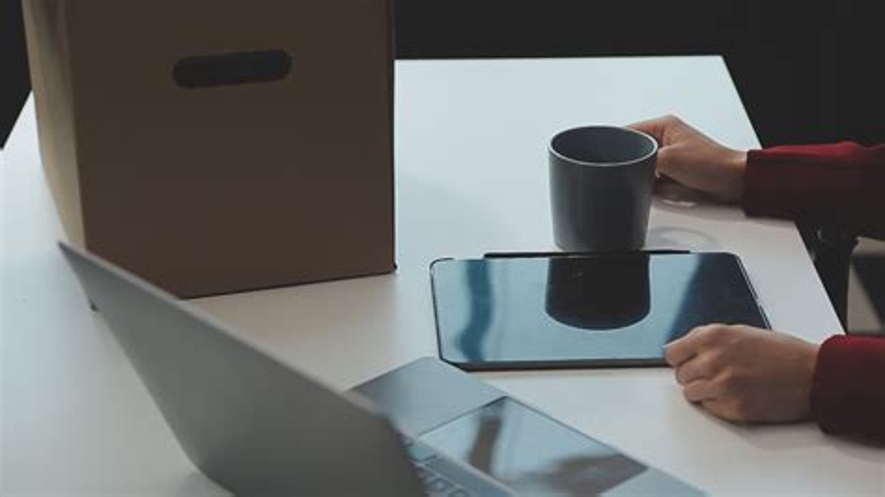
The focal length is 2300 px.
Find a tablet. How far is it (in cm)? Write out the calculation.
Location: (581, 309)
Edge pixels: (435, 316), (753, 294)
Span in pixels = √((753 − 435)² + (316 − 294)²) = 319 px
Real span ≈ 24.1 cm
Depth = focal length × real span / span in pixels = 2300 × 24.1 / 319 = 173.8 cm
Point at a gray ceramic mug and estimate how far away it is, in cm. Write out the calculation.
Location: (602, 187)
Edge pixels: (596, 251), (607, 126)
Span in pixels = √((607 − 596)² + (251 − 126)²) = 125 px
Real span ≈ 9.9 cm
Depth = focal length × real span / span in pixels = 2300 × 9.9 / 125 = 182.2 cm
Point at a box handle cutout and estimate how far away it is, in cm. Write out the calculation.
Location: (232, 70)
Edge pixels: (172, 73), (290, 64)
Span in pixels = √((290 − 172)² + (73 − 64)²) = 118 px
Real span ≈ 8.8 cm
Depth = focal length × real span / span in pixels = 2300 × 8.8 / 118 = 171.5 cm
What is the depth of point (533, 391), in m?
1.646
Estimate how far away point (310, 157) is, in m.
1.739
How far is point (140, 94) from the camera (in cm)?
167.4
